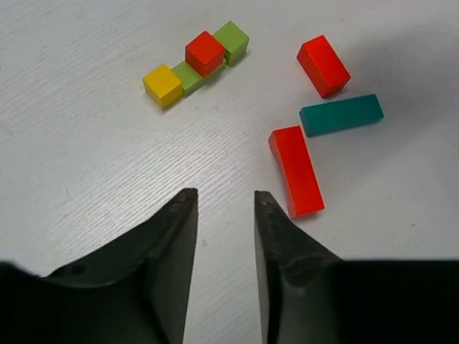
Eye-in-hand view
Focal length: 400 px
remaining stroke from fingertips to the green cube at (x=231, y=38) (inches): 9.1
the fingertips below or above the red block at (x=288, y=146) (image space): below
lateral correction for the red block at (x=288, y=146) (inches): 1.8 right
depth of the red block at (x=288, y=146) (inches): 13.4
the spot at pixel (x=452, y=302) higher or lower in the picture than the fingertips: lower
